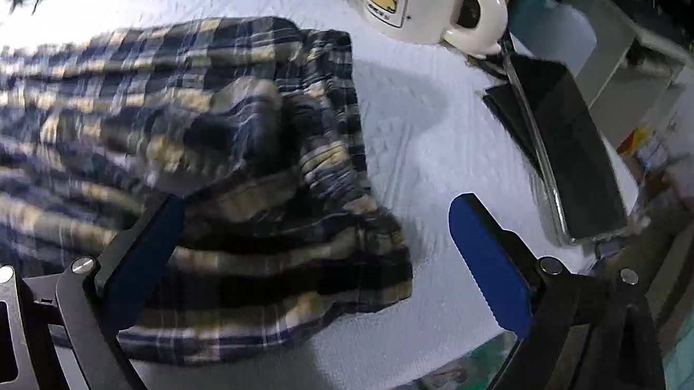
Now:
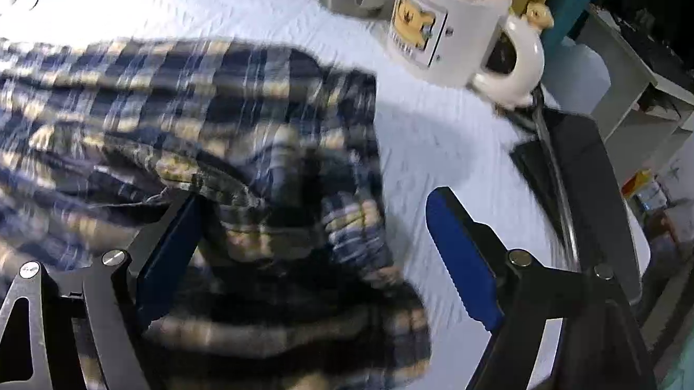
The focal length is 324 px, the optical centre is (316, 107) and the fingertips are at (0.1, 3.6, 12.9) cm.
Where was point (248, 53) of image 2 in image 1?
[236, 26]
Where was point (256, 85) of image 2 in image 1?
[245, 52]
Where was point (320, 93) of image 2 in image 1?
[300, 53]
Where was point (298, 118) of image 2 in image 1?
[283, 76]
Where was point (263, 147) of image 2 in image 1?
[243, 99]
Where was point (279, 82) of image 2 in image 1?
[265, 48]
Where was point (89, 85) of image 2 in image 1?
[97, 71]
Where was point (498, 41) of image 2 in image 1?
out of view
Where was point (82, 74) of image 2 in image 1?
[88, 63]
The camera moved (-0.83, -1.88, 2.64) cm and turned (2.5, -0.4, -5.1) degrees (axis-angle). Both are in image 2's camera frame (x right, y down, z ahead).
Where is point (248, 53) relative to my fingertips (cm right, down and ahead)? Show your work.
In image 1: (236, 26)
Lens distortion: too large to triangulate
Depth by eye ~ 20.8 cm
Right of the camera ~ -4.5 cm
Down from the camera ~ -3.6 cm
Offset = (right, down, depth) - fingertips = (-4.5, -3.6, 20.8) - (0.1, 3.6, 12.9) = (-4.6, -7.2, 7.9) cm
Between the fingers? no
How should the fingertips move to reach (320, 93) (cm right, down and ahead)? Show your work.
In image 1: (300, 53)
Lens distortion: small
With the camera's turn undone = (300, 53) rotated by (-2.5, 0.4, 5.1) degrees = (307, 66)
Shift in y = 66 - 93 = -27 px
Pixels from centre = 66 - 107 = -41 px
Depth = (focal length * move down - pixels from centre * move ahead) / shift = (324 * (-1.88) - (-41) * 2.64) / (-27) = (-609.12 - (-108.24)) / (-27) = -500.88 / (-27) = 18.6 cm
Right of the camera = (x - centre x) * depth / focal length = (320 - 316) * 18.6 / 324 = 0.2 cm
Down from the camera = (y - centre y) * depth / focal length = (93 - 107) * 18.6 / 324 = -0.8 cm
Offset = (right, down, depth) - fingertips = (0.2, -0.8, 18.6) - (0.1, 3.6, 12.9) = (0.1, -4.4, 5.7) cm
Between the fingers? no
